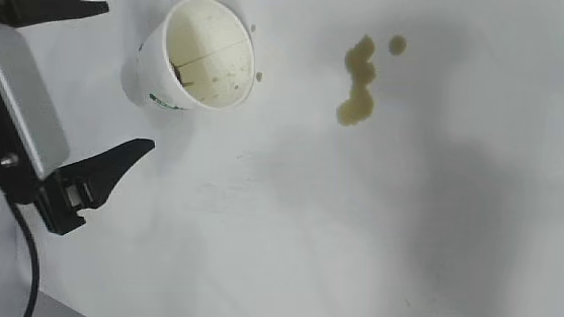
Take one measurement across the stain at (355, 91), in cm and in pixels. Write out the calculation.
Real size ≈ 5.7 cm
Opposite edges: (354, 123), (359, 41)
Size in pixels = √((359 − 354)² + (123 − 41)²) = 82 px
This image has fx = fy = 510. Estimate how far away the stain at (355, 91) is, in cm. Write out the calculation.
Depth = focal length × real size / size in pixels = 510 × 5.7 / 82 = 35.5 cm
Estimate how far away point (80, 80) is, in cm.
63.8
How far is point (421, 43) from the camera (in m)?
0.335
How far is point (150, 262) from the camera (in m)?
0.585
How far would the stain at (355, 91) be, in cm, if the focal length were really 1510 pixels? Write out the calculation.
Depth = focal length × real size / size in pixels = 1510 × 5.7 / 82 = 105.0 cm
